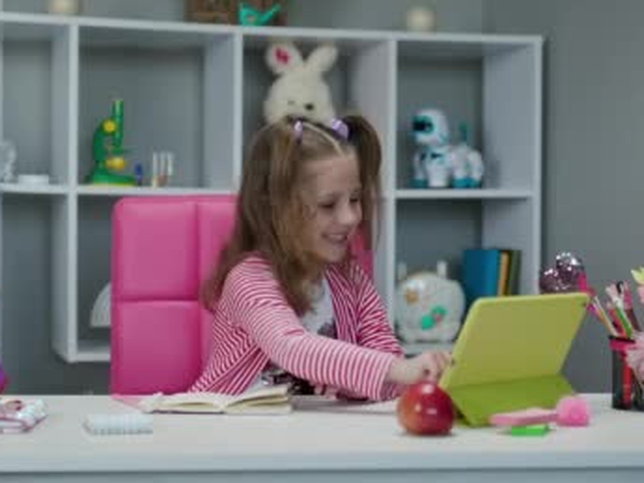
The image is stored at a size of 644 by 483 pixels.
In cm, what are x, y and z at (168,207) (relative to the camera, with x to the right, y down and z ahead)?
(-26, -6, 221)

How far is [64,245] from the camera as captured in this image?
3.42 metres

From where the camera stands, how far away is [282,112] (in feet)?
11.9

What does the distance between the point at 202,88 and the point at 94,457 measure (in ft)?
8.18

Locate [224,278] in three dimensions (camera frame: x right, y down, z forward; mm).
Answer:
(-152, 58, 2081)

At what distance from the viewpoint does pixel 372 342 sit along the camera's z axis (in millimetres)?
2178

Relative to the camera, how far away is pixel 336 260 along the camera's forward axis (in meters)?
2.06

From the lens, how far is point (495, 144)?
387cm

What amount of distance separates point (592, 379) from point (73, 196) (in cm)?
140

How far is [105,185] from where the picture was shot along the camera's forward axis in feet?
11.3

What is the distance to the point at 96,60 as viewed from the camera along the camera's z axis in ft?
12.2

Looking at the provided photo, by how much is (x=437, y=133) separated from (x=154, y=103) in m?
0.81

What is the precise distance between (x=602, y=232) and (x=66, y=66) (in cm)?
142

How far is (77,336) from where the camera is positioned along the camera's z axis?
3671 millimetres

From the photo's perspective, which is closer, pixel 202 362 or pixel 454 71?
pixel 202 362

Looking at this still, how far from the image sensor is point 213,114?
3.66 m

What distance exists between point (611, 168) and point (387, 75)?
2.15 ft

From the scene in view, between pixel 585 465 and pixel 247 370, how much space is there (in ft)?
2.30

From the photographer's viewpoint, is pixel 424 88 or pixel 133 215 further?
pixel 424 88

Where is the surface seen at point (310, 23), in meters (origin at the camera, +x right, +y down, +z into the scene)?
(-0.03, -0.64, 3.90)

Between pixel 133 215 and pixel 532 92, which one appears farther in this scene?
pixel 532 92
